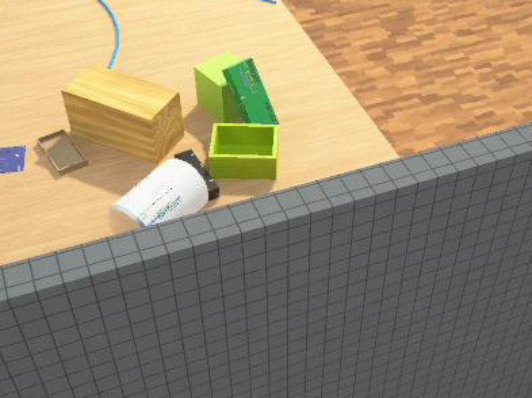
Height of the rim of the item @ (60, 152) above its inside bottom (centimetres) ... 0.8
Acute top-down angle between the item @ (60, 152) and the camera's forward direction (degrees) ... 32
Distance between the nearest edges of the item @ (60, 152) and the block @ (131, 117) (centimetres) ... 0.7
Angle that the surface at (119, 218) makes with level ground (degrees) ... 89
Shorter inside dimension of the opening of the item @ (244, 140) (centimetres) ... 6.1
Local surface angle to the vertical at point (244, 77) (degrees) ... 35
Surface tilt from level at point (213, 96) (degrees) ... 90
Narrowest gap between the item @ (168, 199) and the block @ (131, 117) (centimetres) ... 5.9
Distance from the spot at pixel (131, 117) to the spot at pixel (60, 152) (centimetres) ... 13.2
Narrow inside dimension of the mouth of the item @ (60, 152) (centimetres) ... 3.7
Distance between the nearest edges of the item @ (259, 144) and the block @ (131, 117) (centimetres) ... 5.0
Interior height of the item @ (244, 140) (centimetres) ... 3.4
